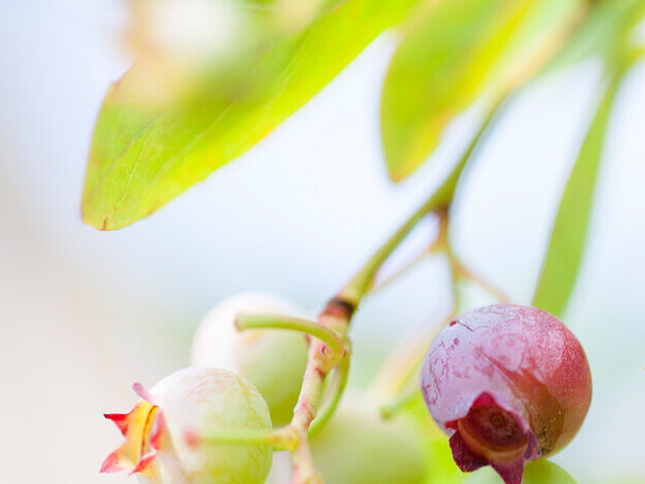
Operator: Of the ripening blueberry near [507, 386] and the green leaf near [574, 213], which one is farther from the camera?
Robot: the green leaf
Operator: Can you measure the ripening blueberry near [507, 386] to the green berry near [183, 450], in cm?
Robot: 2.3 centimetres
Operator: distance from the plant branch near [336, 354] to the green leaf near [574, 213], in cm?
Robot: 3.1 centimetres
